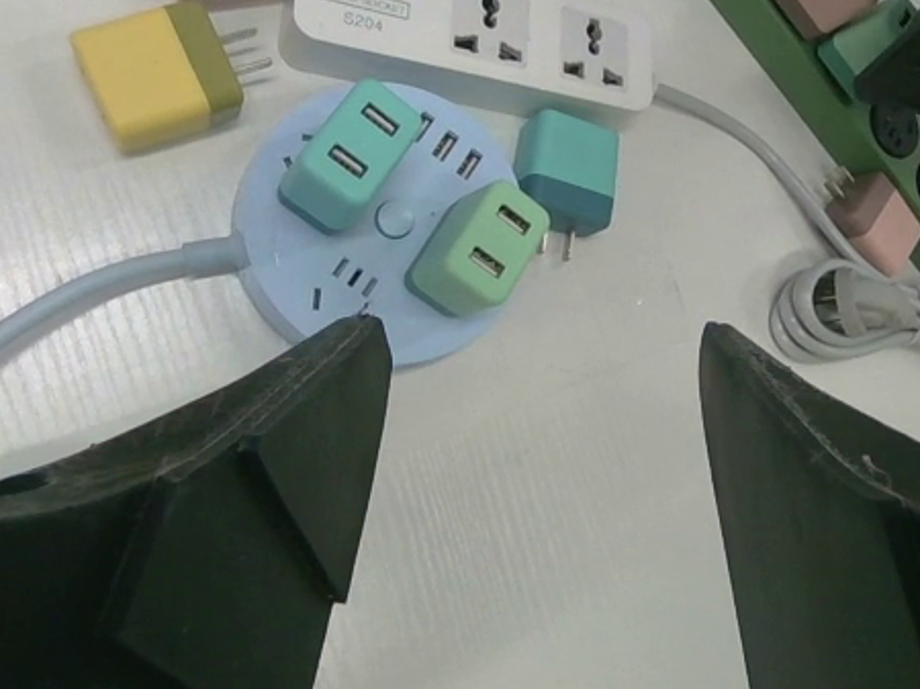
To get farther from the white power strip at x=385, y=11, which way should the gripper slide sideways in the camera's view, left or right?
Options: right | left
right
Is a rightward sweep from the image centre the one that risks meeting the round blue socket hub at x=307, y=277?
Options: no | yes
no
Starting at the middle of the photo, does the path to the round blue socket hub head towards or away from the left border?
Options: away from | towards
towards
